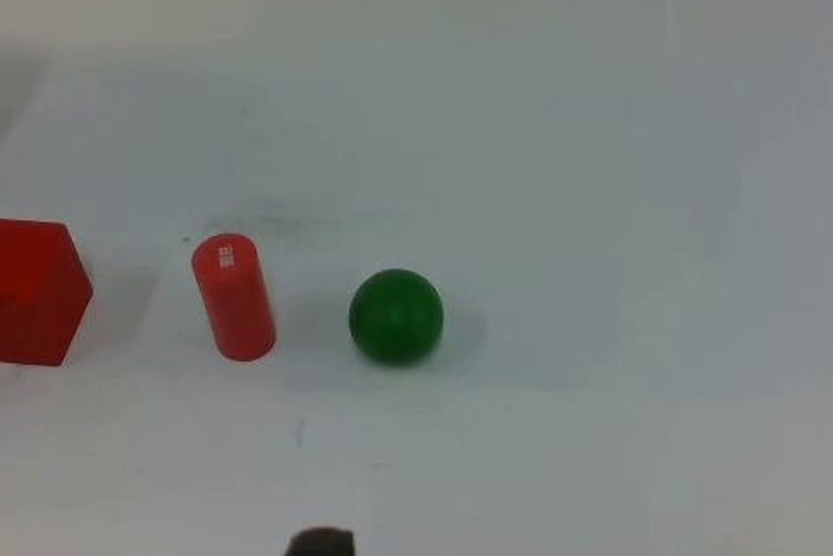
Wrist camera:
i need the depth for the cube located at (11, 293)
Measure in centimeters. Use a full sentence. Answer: The depth of the cube located at (11, 293) is 45.8cm.
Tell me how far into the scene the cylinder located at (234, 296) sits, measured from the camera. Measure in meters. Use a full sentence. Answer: Seen from the camera, the cylinder located at (234, 296) lies at a depth of 0.456m.
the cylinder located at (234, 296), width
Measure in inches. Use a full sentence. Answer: A grasp on the cylinder located at (234, 296) requires a jaw opening of about 1.2in.
